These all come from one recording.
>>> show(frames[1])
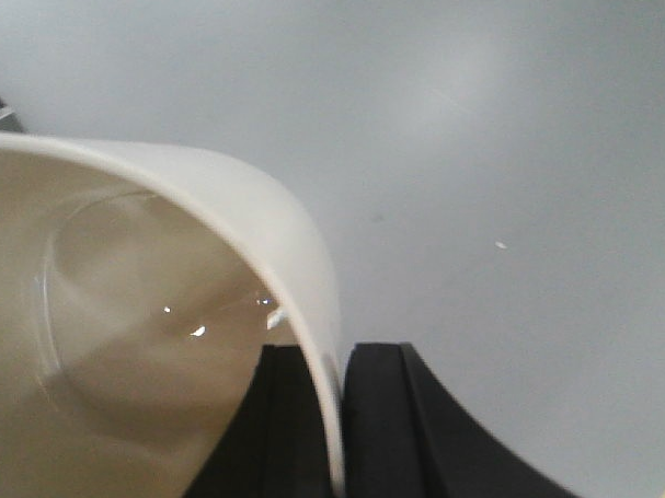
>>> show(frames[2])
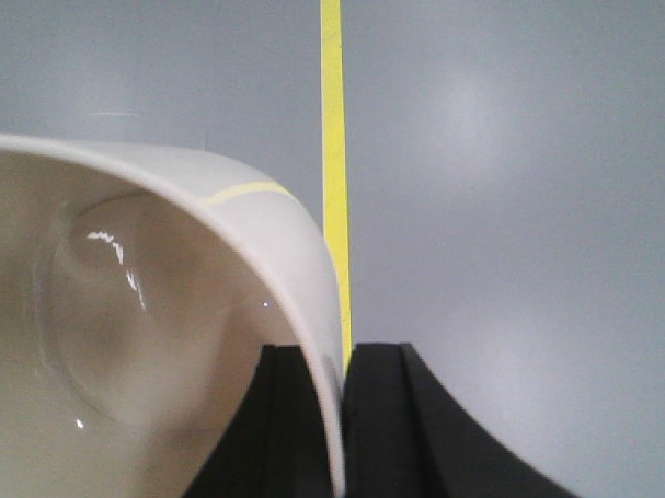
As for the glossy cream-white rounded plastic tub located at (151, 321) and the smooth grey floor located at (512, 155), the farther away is the smooth grey floor.
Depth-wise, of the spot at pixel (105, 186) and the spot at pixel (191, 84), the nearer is the spot at pixel (105, 186).
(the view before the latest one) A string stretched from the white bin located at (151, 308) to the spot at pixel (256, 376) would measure 85 mm.
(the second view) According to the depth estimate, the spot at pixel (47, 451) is 187 mm from the camera.
